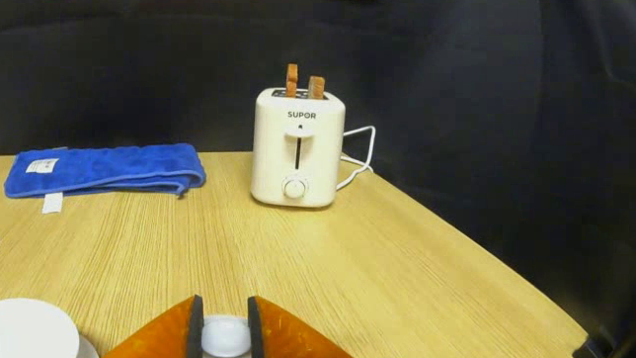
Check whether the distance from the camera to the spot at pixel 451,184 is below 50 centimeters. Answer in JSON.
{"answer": false}
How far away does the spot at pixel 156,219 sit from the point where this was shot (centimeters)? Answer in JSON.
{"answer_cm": 37}
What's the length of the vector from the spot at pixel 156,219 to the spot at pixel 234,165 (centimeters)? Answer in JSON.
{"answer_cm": 25}
